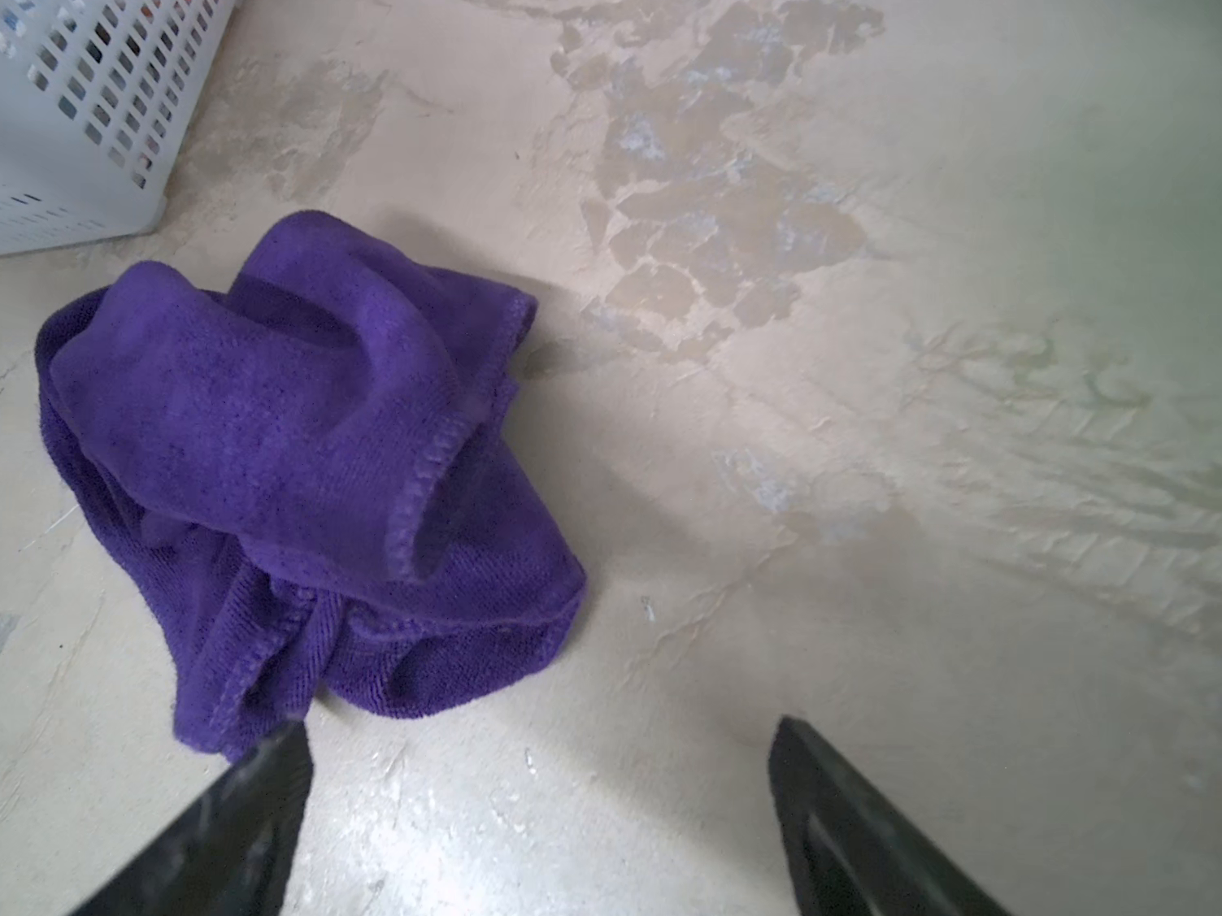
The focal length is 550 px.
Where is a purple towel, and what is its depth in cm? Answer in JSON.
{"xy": [291, 471], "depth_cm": 11.9}
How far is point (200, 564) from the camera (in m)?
0.182
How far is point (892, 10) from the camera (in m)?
0.193
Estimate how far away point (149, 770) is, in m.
0.201
